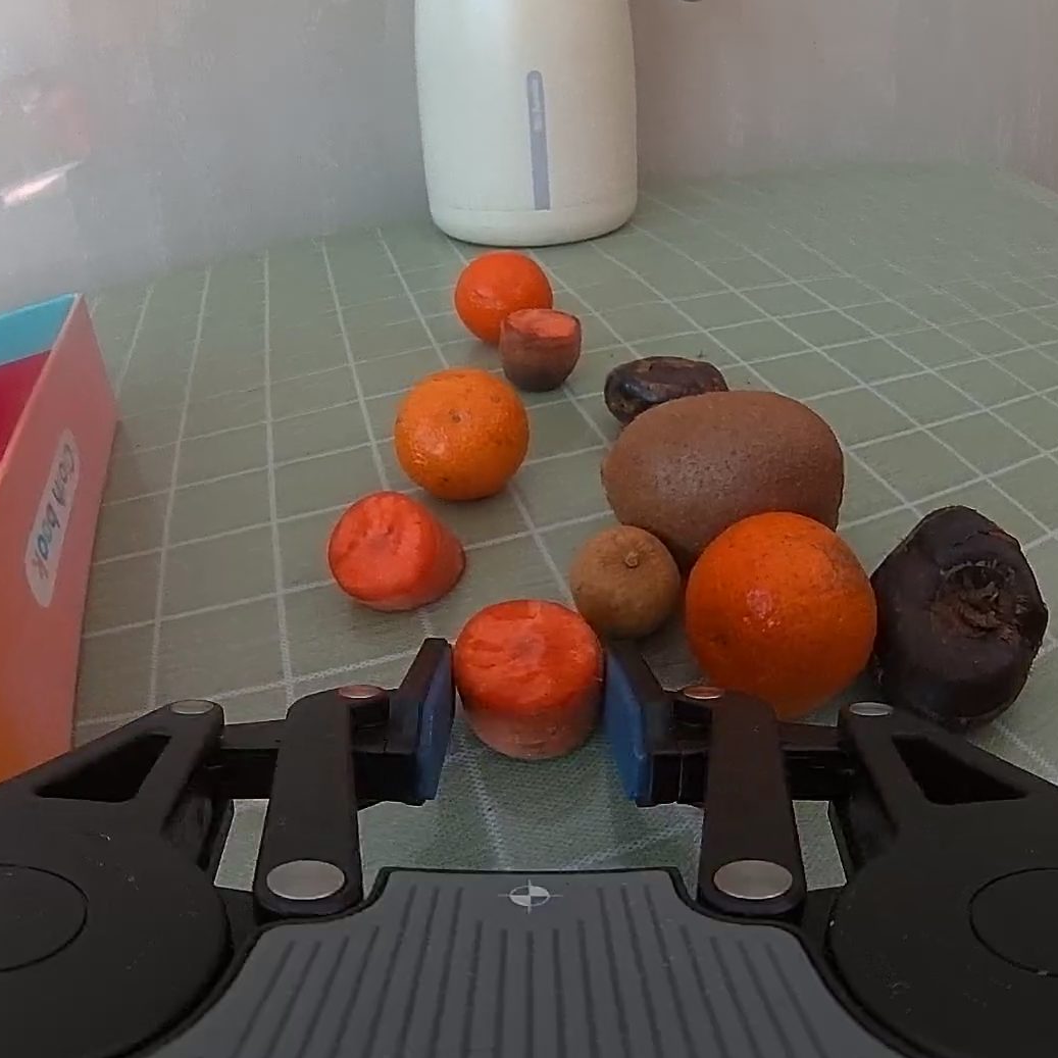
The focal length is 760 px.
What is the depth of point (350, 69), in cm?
44.2
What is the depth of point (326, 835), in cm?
6.8
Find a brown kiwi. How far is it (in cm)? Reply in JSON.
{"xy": [623, 574], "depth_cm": 16.8}
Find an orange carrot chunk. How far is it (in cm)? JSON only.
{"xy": [527, 662], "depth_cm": 14.1}
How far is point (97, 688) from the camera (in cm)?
17.1
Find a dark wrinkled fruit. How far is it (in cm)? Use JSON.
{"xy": [646, 382], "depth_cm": 22.8}
